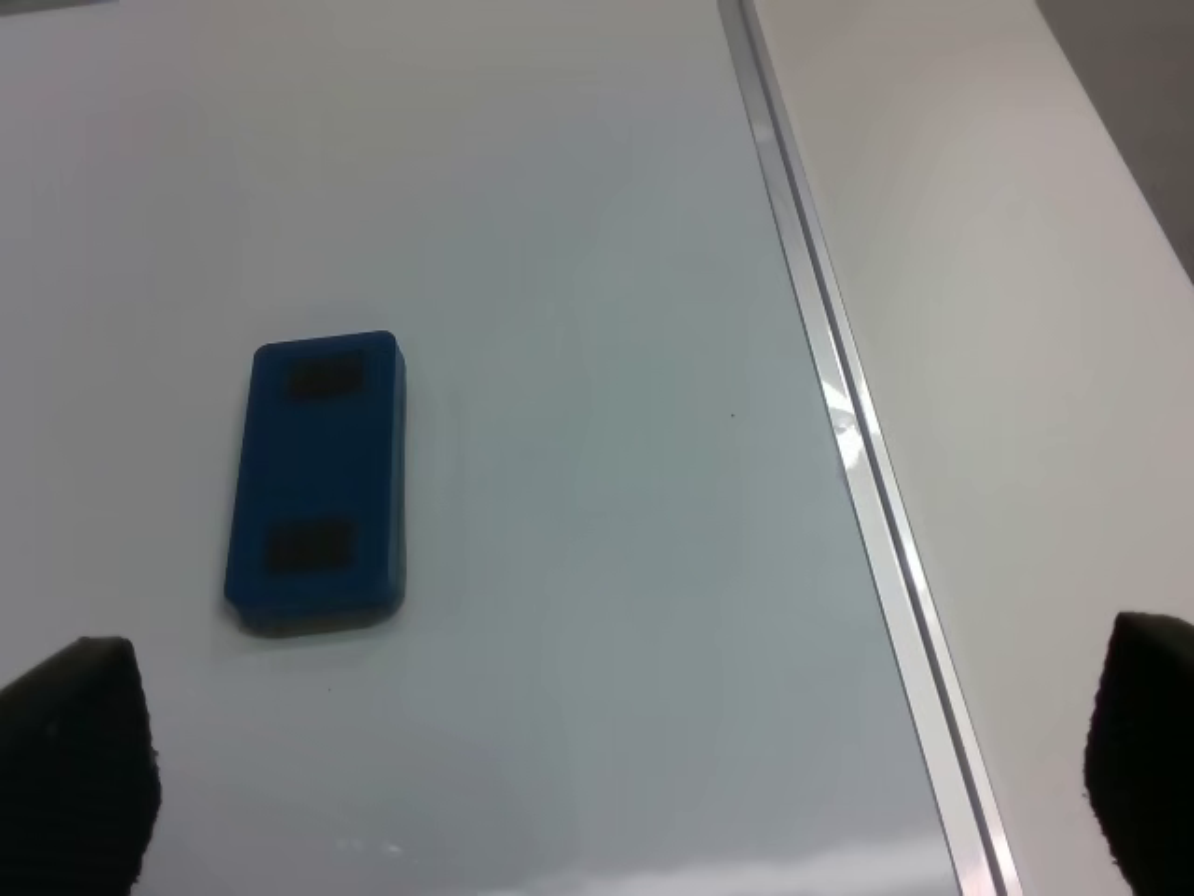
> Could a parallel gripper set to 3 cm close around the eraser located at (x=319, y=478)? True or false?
false
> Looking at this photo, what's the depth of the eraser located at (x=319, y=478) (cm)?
39.8 cm
